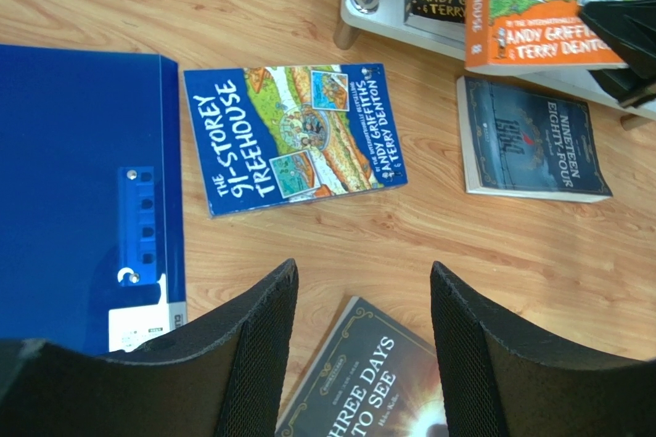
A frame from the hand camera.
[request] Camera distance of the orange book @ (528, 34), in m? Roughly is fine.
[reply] 0.34 m or so.
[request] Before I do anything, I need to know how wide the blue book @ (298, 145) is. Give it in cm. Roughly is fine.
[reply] Probably around 13 cm.
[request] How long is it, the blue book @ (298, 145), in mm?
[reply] I'd put the blue book @ (298, 145) at 196 mm.
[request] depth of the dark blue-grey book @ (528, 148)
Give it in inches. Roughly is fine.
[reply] I'd say 20 in.
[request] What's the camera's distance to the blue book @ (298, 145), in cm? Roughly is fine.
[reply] It's about 38 cm away.
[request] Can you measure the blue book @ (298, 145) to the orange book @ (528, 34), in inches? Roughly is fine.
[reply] approx 9 in
